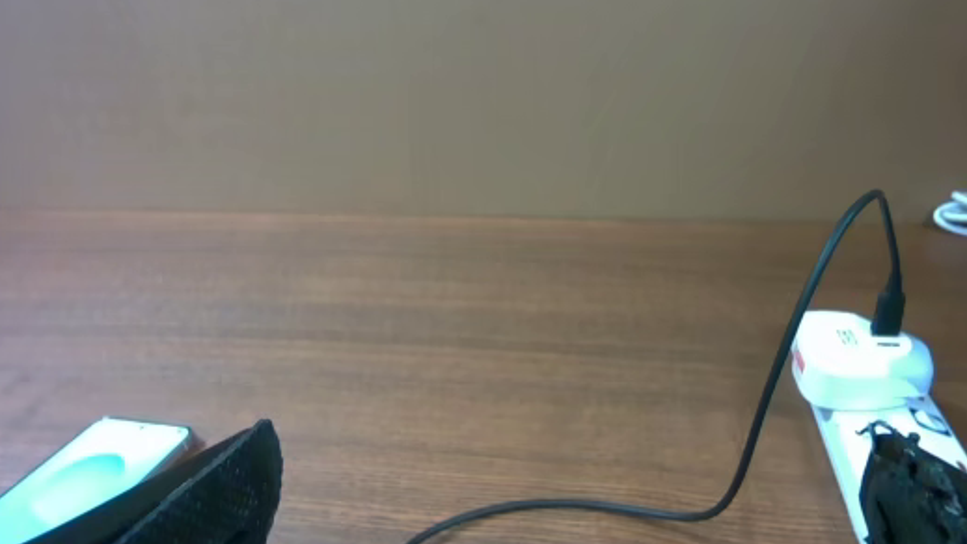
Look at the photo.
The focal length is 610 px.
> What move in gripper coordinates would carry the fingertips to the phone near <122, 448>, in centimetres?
It's 25.9 centimetres left, 18.0 centimetres down and 18.8 centimetres forward.
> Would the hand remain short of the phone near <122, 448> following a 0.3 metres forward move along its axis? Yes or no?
no
